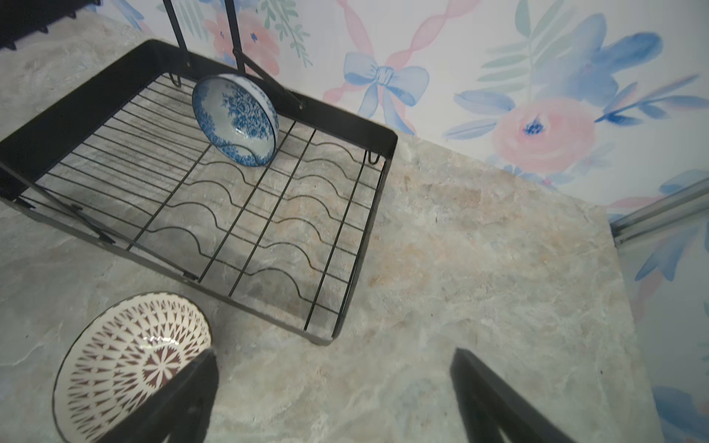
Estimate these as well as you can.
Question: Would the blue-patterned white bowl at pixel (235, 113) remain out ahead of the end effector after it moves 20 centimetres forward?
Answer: Yes.

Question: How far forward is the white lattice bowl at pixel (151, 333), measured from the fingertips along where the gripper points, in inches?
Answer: About 4.6 inches.

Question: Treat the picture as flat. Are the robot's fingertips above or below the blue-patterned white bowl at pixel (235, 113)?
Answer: Below.

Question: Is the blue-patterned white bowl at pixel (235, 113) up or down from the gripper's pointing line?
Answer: Up.

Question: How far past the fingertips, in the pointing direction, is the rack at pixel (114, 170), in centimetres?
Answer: About 28.1 centimetres.

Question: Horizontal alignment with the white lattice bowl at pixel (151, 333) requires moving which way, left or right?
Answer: Left.

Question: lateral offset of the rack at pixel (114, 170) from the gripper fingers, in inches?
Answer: 12.0 inches left.

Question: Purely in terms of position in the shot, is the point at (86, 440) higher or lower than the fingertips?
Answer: Lower.

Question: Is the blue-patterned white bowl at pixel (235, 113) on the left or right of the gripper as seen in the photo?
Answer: Left.

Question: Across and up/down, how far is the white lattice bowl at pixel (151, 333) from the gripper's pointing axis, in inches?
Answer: 7.3 inches left; 4.8 inches down.

